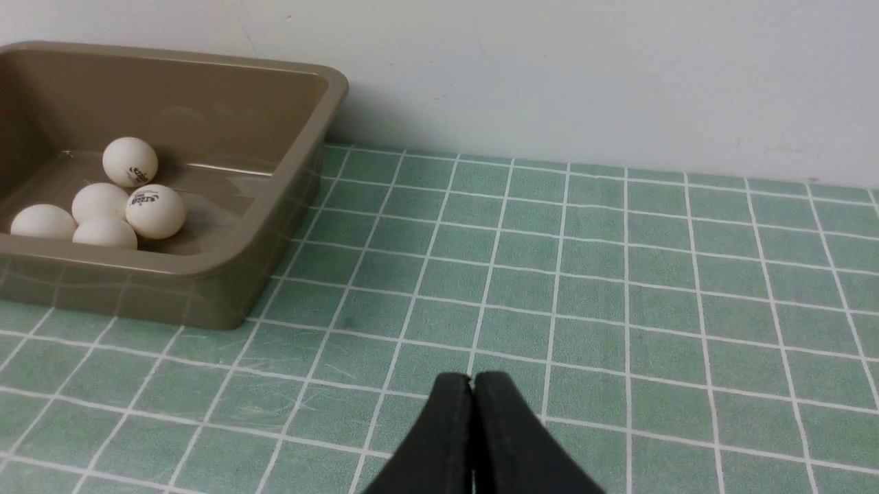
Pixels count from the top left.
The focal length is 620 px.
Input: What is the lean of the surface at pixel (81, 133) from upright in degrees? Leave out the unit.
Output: 5
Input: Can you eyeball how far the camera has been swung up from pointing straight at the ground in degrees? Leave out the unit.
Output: 47
